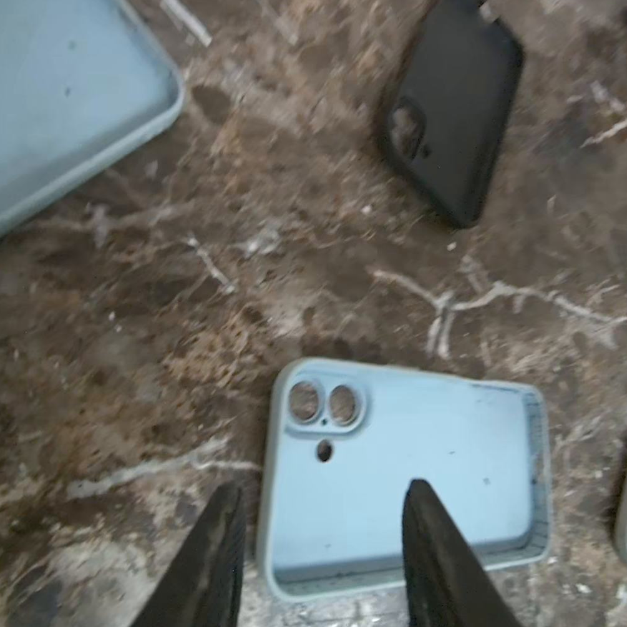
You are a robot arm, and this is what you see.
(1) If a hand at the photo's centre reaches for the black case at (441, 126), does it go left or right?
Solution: right
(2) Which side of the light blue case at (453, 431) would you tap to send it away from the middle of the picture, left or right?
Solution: left
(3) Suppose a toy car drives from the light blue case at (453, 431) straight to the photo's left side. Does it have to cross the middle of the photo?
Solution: yes
